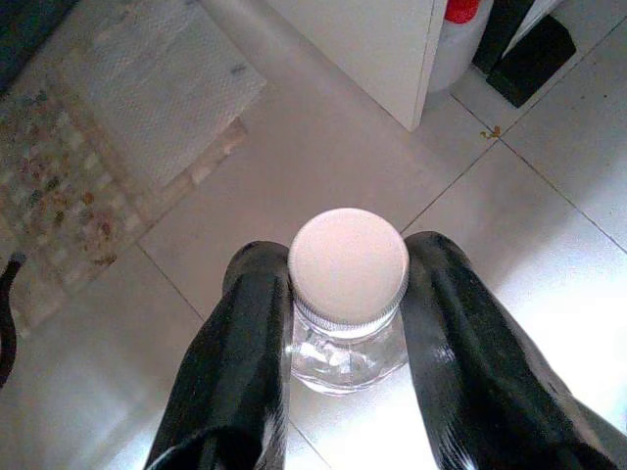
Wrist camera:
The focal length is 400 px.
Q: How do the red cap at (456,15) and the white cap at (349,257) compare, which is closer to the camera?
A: the white cap
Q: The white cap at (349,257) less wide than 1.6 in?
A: yes
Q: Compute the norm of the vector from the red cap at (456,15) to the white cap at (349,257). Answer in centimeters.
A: 43.8 cm
